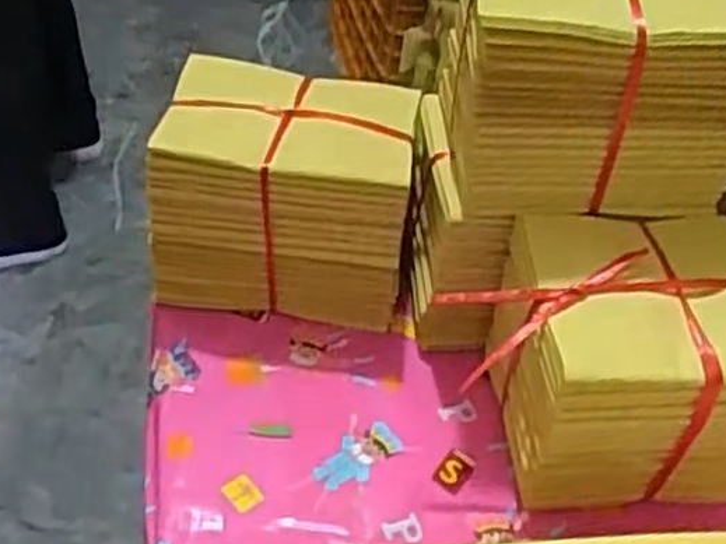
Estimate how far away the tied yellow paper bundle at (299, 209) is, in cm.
65.5
